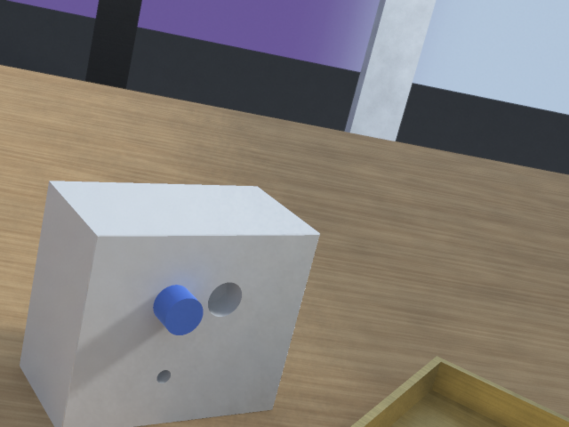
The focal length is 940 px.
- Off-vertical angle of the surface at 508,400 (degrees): 0 degrees
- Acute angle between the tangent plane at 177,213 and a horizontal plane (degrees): 0 degrees
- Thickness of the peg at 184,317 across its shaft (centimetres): 1.8 cm
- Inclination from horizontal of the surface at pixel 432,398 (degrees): 0 degrees
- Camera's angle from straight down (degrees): 71 degrees
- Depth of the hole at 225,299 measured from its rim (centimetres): 1.3 cm
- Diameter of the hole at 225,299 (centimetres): 1.8 cm
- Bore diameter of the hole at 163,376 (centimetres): 0.7 cm
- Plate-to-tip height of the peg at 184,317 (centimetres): 1.3 cm
